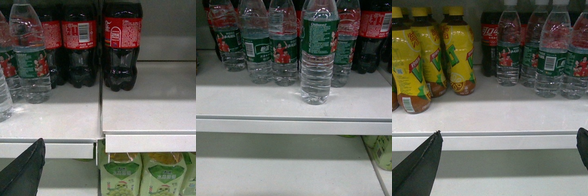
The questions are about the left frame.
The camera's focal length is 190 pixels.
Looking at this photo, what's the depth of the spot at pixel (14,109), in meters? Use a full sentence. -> From the lens, the spot at pixel (14,109) is about 0.396 meters away.
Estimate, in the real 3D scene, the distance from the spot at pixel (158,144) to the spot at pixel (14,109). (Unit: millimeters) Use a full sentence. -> The estimated distance from the spot at pixel (14,109) to the spot at pixel (158,144) is 297 millimeters.
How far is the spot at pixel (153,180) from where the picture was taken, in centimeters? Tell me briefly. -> The depth of the spot at pixel (153,180) is 40.5 centimeters.
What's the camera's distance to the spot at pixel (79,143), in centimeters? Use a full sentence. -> In this image, the depth of the spot at pixel (79,143) is roughly 32.2 centimeters.
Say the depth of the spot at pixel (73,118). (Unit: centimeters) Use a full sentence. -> The spot at pixel (73,118) lies at roughly 36.8 centimeters from the camera.
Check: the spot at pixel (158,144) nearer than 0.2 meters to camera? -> no
